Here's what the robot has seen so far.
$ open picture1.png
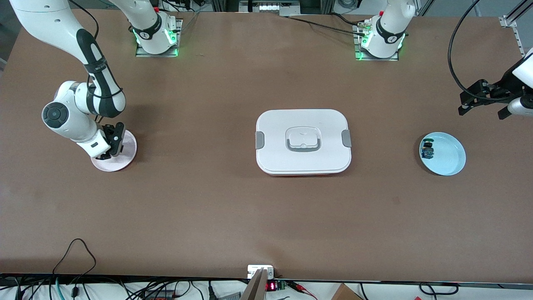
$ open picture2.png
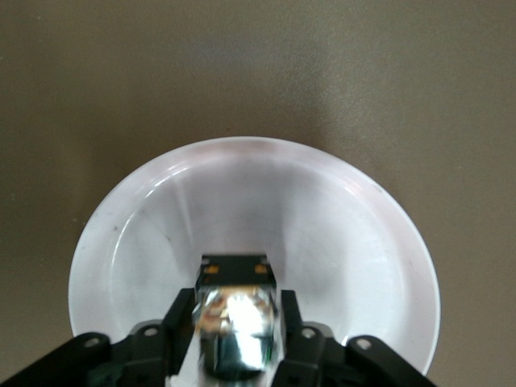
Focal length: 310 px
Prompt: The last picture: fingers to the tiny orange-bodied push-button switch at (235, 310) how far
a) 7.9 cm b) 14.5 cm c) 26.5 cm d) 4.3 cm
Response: d

